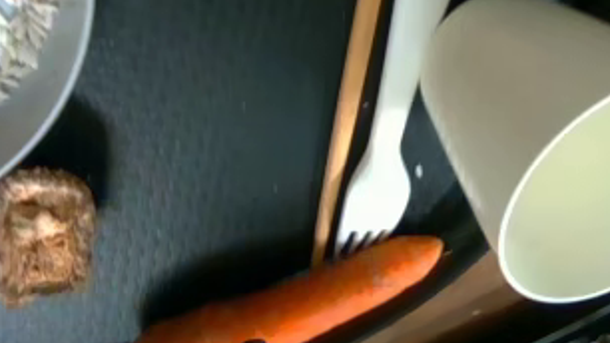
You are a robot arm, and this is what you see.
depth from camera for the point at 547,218 19.6 cm.
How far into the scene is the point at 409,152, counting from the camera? 25.0 cm.
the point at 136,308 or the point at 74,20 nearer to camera The point at 74,20.
